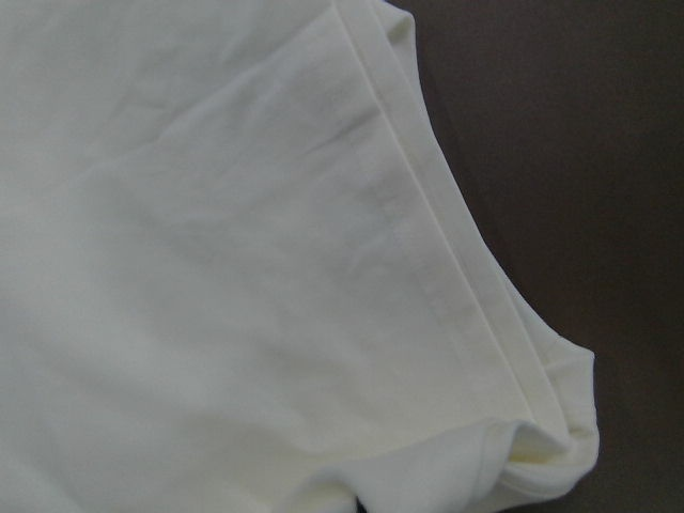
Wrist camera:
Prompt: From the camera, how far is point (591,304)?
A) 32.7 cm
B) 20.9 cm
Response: B) 20.9 cm

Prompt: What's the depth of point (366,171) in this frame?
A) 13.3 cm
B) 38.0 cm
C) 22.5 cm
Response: C) 22.5 cm

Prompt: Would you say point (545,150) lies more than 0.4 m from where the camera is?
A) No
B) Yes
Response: A) No

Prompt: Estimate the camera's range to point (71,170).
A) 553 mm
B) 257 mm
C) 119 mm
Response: B) 257 mm

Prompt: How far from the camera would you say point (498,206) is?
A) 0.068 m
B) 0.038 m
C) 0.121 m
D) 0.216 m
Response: D) 0.216 m

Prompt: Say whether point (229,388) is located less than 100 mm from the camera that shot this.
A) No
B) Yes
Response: A) No

